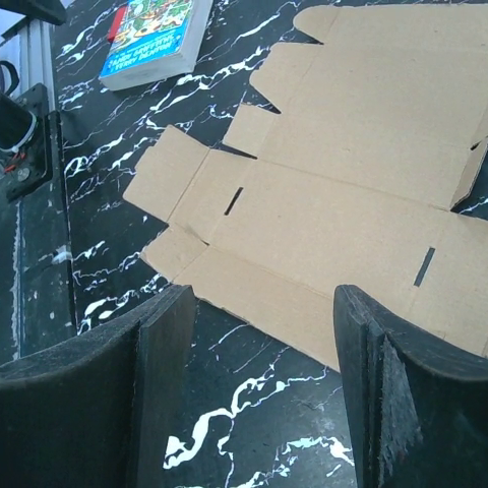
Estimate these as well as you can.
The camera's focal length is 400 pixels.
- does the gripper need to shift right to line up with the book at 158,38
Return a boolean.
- False
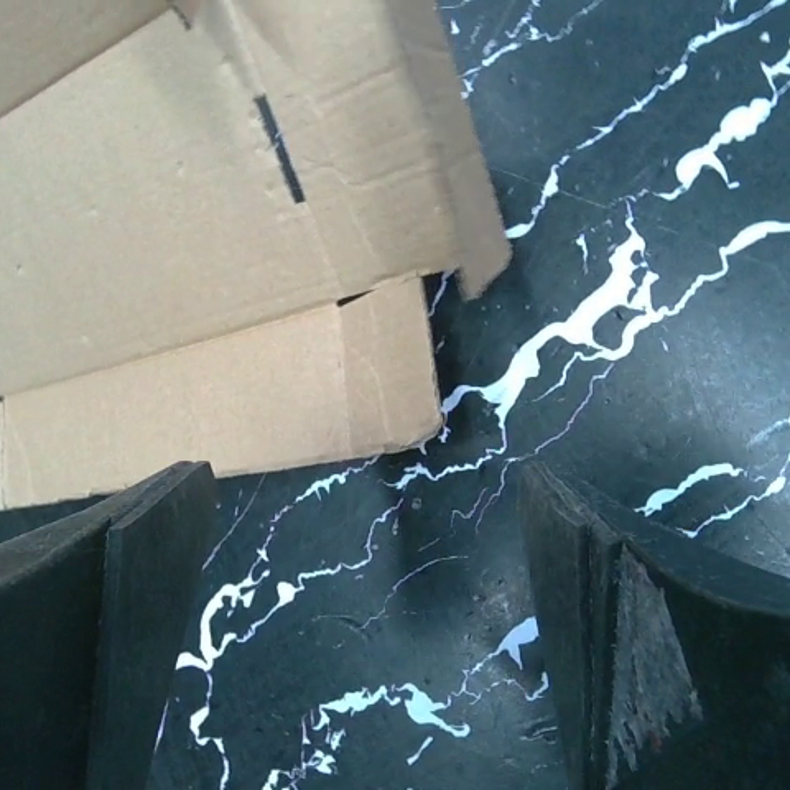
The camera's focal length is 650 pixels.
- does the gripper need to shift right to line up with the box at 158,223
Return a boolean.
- False
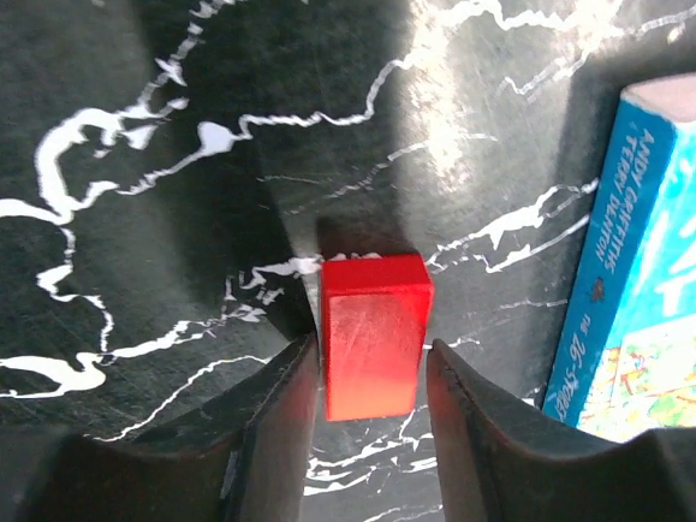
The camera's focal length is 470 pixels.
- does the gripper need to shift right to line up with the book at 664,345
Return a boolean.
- True
